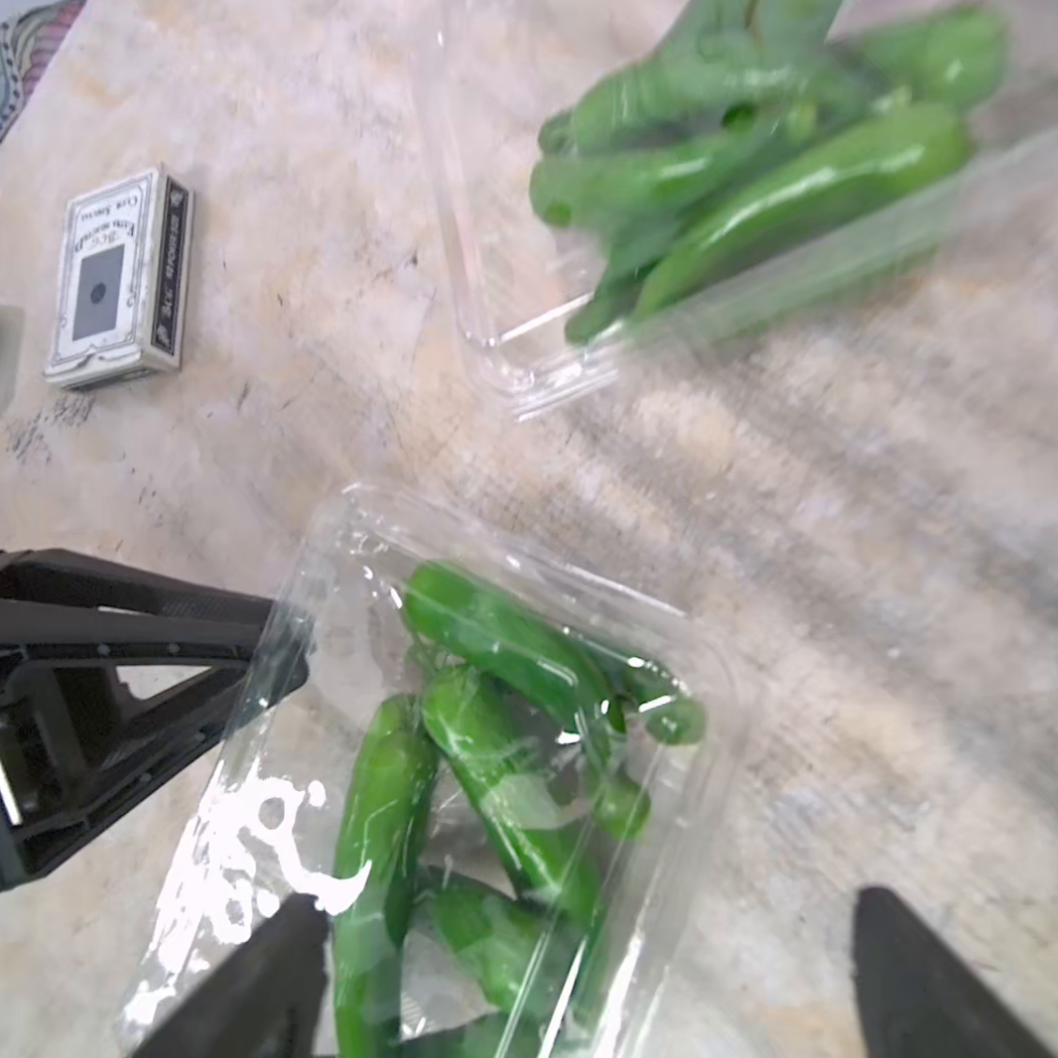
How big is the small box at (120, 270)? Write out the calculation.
Actual span ≈ 9.1 cm
Edges: (112, 381), (128, 179)
Span in pixels = √((128 - 112)² + (381 - 179)²) = 203 px
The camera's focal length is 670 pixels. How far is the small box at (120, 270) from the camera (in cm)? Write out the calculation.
Distance from the camera = focal length · actual span / span in pixels = 670 · 9.1 / 203 = 30.0 cm
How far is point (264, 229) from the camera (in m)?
0.301
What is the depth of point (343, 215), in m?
0.286
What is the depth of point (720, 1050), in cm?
19.0
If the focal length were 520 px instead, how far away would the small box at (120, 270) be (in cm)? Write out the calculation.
Distance from the camera = focal length · actual span / span in pixels = 520 · 9.1 / 203 = 23.3 cm
